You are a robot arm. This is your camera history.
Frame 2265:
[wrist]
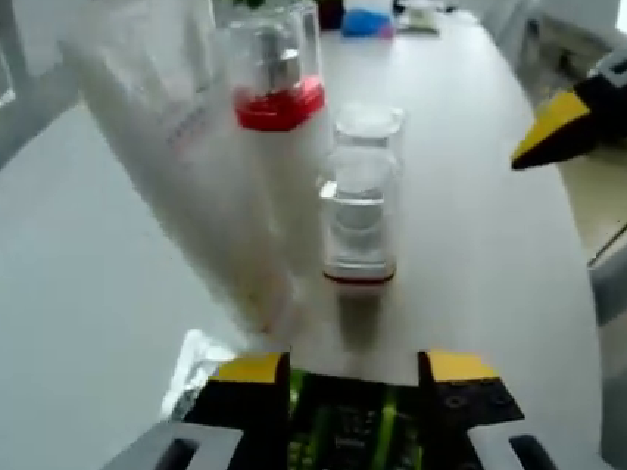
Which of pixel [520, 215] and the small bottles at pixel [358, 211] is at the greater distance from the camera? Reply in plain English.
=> Depth comparison of pixel [520, 215] and the small bottles at pixel [358, 211]: the farther is pixel [520, 215].
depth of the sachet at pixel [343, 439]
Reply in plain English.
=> The estimated depth of the sachet at pixel [343, 439] from the camera is 13.9 centimetres.
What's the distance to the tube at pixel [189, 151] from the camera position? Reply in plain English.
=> The distance between the lens and the tube at pixel [189, 151] is 8.5 centimetres.
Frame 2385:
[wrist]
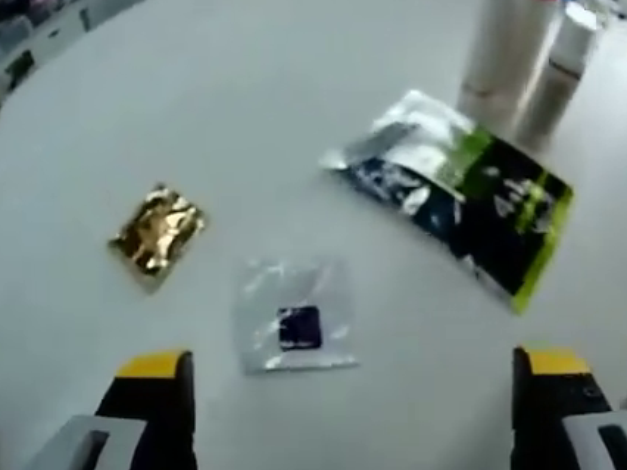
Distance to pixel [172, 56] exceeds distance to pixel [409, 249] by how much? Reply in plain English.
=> Taking pixel [409, 249] as the reference, pixel [172, 56] is farther away by 16.6 centimetres.
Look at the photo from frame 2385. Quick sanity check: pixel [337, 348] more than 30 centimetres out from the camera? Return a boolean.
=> False
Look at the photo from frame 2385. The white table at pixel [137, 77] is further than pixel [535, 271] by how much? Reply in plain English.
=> Subtracting the depth of pixel [535, 271] from that of the white table at pixel [137, 77] gives 16.9 centimetres.
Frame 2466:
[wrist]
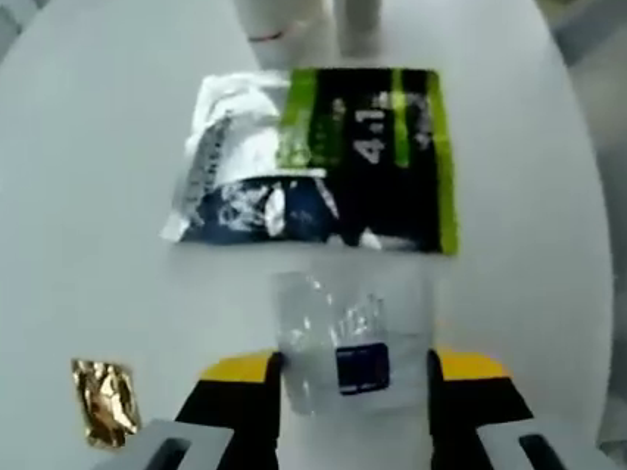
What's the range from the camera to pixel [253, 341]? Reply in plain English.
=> Pixel [253, 341] has a depth from the camera of 14.9 centimetres.
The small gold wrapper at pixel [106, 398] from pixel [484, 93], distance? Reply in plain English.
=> The direct distance between the small gold wrapper at pixel [106, 398] and pixel [484, 93] works out to 31.9 centimetres.
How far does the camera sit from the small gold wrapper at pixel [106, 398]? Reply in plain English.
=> The small gold wrapper at pixel [106, 398] is at a depth of 15.1 centimetres.
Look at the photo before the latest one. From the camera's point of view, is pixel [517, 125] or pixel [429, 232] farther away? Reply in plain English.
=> Of the two, pixel [429, 232] and pixel [517, 125], the farther is pixel [517, 125].
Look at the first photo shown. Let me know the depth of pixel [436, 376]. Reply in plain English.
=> Pixel [436, 376] is at a depth of 8.1 centimetres.
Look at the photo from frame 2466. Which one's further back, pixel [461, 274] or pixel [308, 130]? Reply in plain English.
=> Comparing pixel [308, 130] and pixel [461, 274], the more distant object is pixel [308, 130].
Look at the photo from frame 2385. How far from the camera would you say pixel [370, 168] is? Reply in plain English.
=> The distance from the camera to pixel [370, 168] is 20.3 centimetres.
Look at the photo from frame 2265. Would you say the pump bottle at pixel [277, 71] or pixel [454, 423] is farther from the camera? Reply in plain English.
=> Of the two, the pump bottle at pixel [277, 71] and pixel [454, 423], the farther is the pump bottle at pixel [277, 71].
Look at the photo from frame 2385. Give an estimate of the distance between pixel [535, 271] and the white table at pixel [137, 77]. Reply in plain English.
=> Taking depth into account, pixel [535, 271] and the white table at pixel [137, 77] are 46.6 centimetres apart.
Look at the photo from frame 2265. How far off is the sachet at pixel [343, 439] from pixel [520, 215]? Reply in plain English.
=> Measured point to point, pixel [520, 215] and the sachet at pixel [343, 439] are 22.5 centimetres apart.
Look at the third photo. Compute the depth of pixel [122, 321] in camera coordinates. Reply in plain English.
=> Pixel [122, 321] sits 16.2 centimetres from the camera.
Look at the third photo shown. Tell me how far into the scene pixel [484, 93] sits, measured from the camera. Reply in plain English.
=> Looking through the camera, pixel [484, 93] is about 16.7 centimetres away.
